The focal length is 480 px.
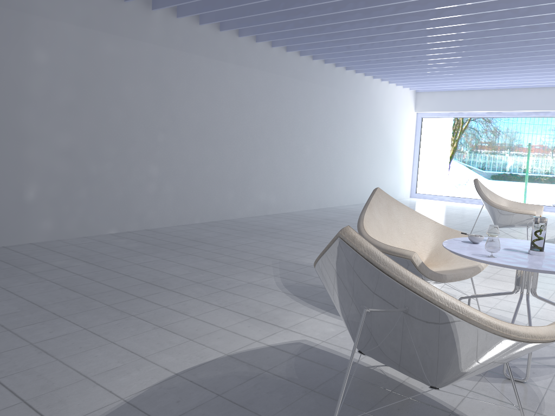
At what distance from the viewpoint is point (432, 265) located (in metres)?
3.20

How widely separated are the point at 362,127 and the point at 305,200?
2241 mm

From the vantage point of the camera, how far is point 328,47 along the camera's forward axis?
7.17m

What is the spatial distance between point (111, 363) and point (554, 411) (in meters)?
1.87

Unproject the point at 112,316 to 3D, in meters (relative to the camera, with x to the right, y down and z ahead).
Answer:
(-0.94, 0.62, 2.74)

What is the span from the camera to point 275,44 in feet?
22.7

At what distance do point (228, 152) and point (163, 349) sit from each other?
174 inches

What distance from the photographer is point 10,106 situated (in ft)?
14.1

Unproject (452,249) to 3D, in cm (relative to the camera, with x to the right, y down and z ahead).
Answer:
(87, 21, 239)

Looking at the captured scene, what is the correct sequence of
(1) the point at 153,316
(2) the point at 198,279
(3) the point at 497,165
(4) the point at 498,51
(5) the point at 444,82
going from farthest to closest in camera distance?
1. (3) the point at 497,165
2. (5) the point at 444,82
3. (4) the point at 498,51
4. (2) the point at 198,279
5. (1) the point at 153,316

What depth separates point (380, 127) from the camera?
32.4 ft

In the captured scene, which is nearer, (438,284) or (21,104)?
(438,284)

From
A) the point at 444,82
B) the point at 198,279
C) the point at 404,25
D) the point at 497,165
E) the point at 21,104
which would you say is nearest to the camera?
the point at 198,279

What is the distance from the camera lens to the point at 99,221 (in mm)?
5100

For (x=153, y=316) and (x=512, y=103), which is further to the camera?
(x=512, y=103)

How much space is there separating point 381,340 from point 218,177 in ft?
16.2

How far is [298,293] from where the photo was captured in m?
3.34

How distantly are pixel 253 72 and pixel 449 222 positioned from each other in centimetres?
373

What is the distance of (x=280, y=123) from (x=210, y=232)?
249cm

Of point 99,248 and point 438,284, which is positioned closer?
point 438,284

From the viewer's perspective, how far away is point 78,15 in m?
4.67

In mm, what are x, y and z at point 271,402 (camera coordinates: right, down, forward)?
(-24, 765, 1888)

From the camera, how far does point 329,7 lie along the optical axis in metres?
5.12
